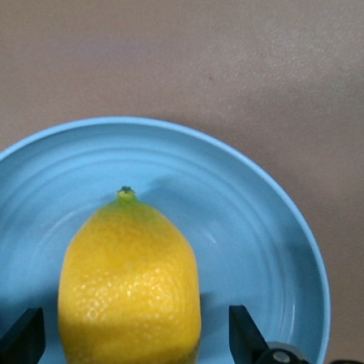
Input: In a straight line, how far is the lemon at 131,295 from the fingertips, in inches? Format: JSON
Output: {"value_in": 2.3}
